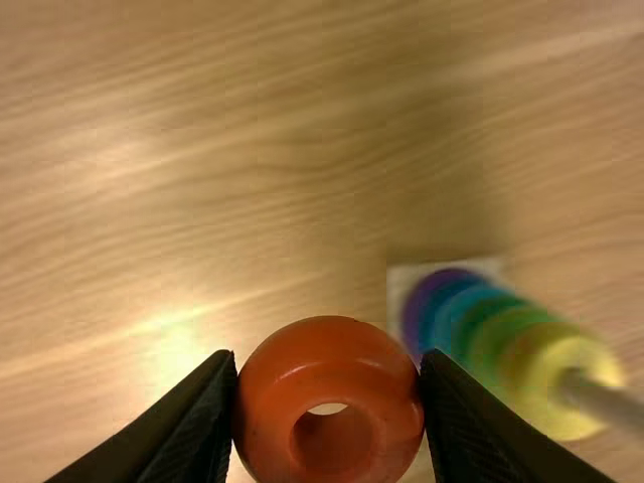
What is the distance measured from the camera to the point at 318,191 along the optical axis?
28.4 cm

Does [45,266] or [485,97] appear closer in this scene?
[45,266]

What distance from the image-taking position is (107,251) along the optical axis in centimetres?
26.6

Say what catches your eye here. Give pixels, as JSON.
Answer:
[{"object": "orange ring", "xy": [327, 352]}]

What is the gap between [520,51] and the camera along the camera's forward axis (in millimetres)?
301

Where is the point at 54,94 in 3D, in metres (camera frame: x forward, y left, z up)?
(0.259, 0.180, 0.097)

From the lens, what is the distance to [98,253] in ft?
0.87

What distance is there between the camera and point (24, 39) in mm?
256

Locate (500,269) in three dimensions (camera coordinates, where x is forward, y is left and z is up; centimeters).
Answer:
(30.3, -13.5, -2.3)

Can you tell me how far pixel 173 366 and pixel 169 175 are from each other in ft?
0.44

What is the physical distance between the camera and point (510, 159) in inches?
11.89

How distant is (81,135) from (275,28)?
15.2 cm

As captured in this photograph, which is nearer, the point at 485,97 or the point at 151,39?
the point at 151,39

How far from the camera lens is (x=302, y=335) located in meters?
0.08

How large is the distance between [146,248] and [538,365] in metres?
0.24

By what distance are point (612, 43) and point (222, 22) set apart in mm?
302

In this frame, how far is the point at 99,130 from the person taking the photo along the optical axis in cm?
26.3

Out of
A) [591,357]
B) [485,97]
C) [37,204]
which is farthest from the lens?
[485,97]
